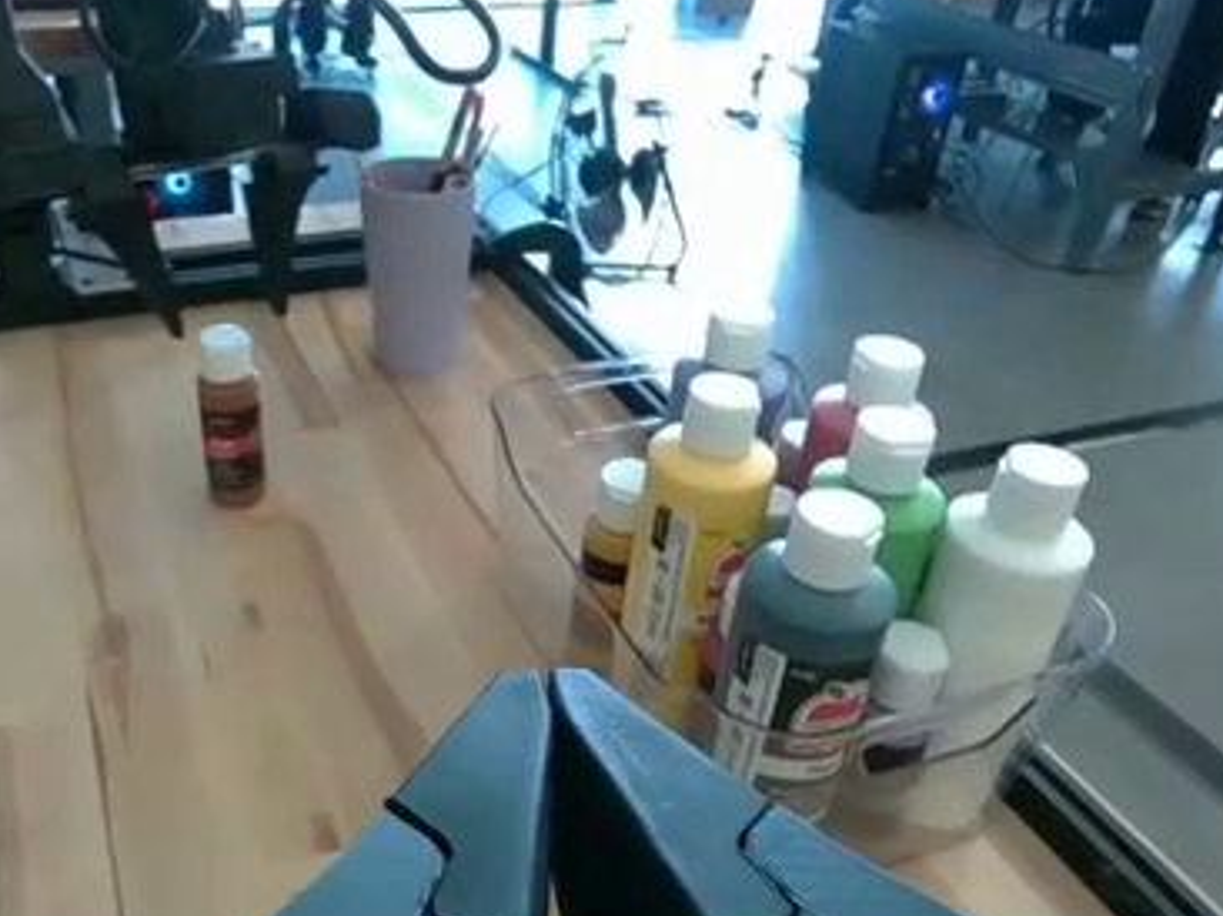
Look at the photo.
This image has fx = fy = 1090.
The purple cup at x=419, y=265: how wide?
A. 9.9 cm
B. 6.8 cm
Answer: B. 6.8 cm
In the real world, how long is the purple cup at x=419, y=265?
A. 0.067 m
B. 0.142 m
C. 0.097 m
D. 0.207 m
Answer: B. 0.142 m
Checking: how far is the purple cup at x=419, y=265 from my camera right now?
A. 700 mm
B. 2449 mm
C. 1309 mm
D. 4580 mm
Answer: A. 700 mm
